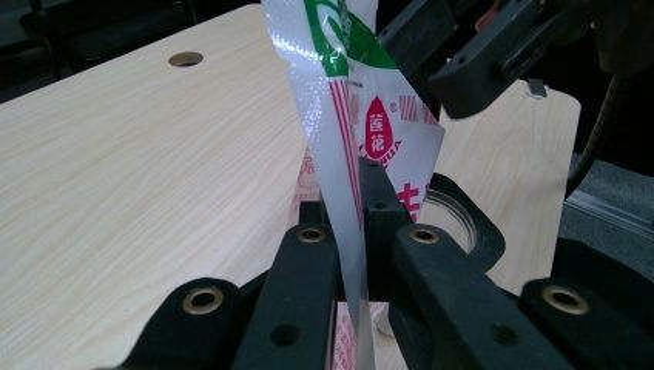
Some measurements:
the spot at pixel <545, 151> z distance from camera ... 383 mm
closer: the spot at pixel <142, 141> or the spot at pixel <355, 201> ... the spot at pixel <355, 201>
3D dist the spot at pixel <255, 168> to the spot at pixel <273, 218> ... 68 mm
sensor-to-spot at pixel <449, 261> distance ... 65 mm
measured distance the spot at pixel <355, 201> to the spot at pixel <142, 141> ... 355 mm
camera depth of the spot at pixel <255, 168> ... 341 mm
camera depth of the spot at pixel <246, 299> ... 64 mm
